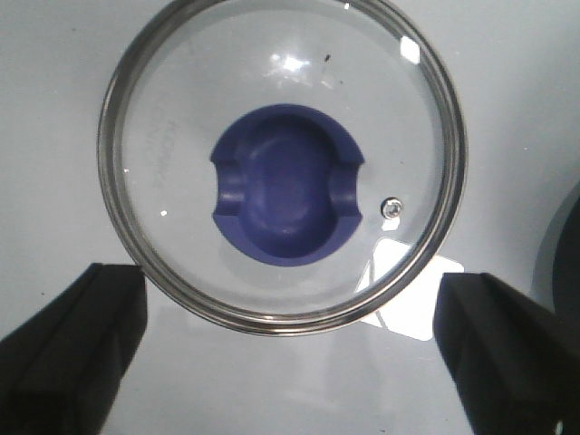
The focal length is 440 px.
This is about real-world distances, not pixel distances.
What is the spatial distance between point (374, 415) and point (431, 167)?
140 mm

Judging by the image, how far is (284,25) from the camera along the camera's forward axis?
20.5 centimetres

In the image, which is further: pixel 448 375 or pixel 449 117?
pixel 448 375

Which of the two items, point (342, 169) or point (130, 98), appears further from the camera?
point (130, 98)

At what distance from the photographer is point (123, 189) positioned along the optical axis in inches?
8.53

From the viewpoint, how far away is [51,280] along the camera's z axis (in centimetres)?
22.9

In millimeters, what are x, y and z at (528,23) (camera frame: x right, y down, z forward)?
(110, -80, 207)

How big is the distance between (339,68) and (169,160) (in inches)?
3.66

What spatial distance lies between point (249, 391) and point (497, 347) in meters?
0.19

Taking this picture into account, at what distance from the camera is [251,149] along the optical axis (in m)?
0.16

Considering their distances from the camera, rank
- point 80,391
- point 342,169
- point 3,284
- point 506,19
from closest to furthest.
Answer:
point 80,391 → point 342,169 → point 506,19 → point 3,284

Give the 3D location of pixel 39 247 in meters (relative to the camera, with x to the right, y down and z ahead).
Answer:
(-0.127, 0.025, 0.226)

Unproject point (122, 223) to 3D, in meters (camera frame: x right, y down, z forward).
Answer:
(-0.081, 0.013, 0.215)

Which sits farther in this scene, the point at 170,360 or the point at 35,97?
the point at 170,360

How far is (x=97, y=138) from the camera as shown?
211 millimetres

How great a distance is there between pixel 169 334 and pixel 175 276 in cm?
3.4

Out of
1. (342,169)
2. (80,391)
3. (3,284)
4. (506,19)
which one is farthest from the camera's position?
(3,284)

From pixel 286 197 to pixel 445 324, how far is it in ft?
0.28

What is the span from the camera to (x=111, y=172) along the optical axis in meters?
0.21

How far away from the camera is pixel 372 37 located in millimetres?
207

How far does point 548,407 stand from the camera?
7.0 cm

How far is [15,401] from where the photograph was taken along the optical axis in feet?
0.22

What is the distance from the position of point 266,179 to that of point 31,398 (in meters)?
0.11
